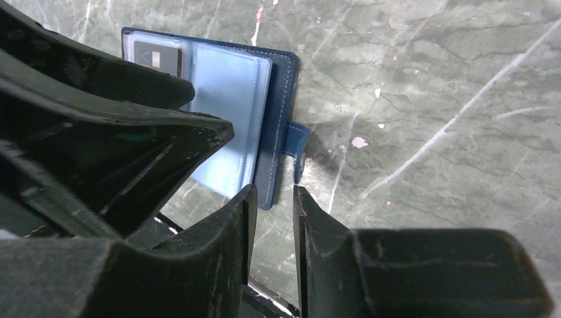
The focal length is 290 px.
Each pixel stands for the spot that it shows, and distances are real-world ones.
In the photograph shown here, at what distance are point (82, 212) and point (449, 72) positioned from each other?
16.8 centimetres

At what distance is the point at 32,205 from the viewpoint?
9.7cm

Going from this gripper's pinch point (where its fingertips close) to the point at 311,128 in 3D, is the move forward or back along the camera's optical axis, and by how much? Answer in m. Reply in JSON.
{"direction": "forward", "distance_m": 0.026}

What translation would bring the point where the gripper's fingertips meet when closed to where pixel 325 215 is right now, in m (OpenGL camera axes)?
(0.020, -0.002, 0.048)

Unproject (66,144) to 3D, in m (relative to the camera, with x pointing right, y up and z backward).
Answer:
(-0.079, 0.005, -0.102)

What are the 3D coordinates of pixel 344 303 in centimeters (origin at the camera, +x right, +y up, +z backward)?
(0.9, -2.3, -4.6)

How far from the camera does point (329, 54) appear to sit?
0.526 ft

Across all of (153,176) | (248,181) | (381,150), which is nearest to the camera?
(153,176)

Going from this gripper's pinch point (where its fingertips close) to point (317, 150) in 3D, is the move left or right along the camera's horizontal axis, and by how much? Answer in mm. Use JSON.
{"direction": "right", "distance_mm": 25}

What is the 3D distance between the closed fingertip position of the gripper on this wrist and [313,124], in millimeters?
51

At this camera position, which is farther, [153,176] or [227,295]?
[153,176]

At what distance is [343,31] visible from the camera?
0.154m

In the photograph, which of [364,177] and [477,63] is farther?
[364,177]

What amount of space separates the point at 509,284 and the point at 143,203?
5.58 inches

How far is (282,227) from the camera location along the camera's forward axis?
20.2 centimetres

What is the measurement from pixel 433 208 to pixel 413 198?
0.011m

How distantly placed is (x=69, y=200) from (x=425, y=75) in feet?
0.529

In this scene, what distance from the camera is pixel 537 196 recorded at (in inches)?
5.06

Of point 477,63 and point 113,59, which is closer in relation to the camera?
point 477,63

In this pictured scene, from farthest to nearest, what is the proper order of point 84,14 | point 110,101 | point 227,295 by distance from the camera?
1. point 84,14
2. point 110,101
3. point 227,295

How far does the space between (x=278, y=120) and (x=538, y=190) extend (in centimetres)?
13.4

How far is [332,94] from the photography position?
0.164 metres

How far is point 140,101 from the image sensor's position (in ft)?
0.566

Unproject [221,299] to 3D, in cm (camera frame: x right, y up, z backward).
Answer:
(-1.7, -3.8, -7.6)

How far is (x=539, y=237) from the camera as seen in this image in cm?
13.1

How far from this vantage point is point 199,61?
194 millimetres
